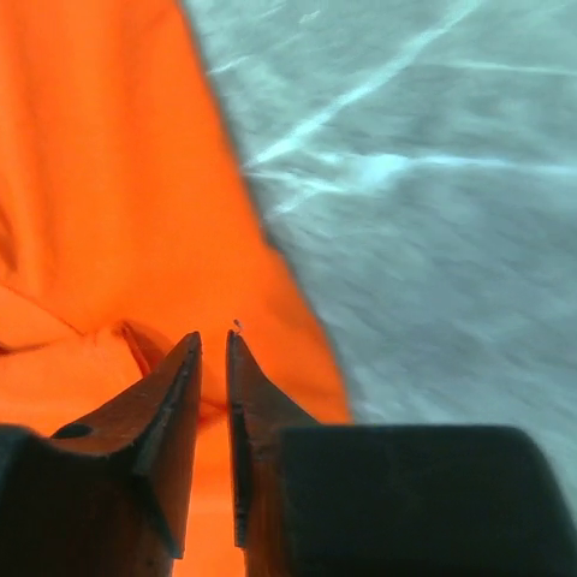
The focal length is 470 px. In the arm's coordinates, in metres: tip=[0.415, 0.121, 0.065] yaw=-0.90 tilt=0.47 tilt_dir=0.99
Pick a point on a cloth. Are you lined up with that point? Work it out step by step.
Cloth: pixel (45, 215)
Where the gripper would land: (232, 292)
Error right in the picture: about -0.074 m
Error up in the picture: about 0.028 m
Picture right, in the arm's axes = (cos(yaw), sin(yaw)) = (cos(-0.90), sin(-0.90)) = (0.622, -0.783)
Picture up, in the arm's axes = (-sin(yaw), cos(yaw)) = (0.783, 0.622)
Move = error right * picture right + error up * picture up = -0.074 * (0.622, -0.783) + 0.028 * (0.783, 0.622) = (-0.024, 0.075) m
Goal = tip + move = (0.415, 0.121) + (-0.024, 0.075) = (0.391, 0.196) m
Distance to move = sqrt((-0.024)^2 + 0.075^2) = 0.079 m
Lined up (within 0.02 m)? 0.079 >= 0.02, so no
